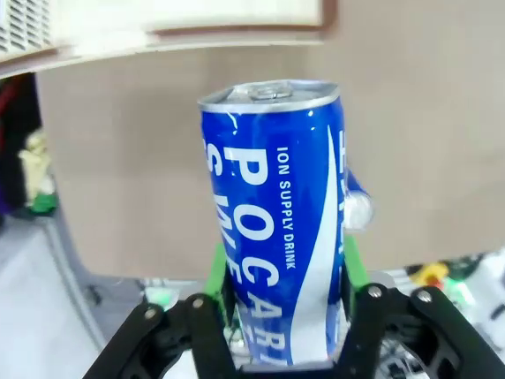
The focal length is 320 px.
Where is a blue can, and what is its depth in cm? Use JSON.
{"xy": [274, 138], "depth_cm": 9.0}
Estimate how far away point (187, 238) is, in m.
0.54
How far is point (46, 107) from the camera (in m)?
0.43
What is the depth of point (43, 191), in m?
1.24
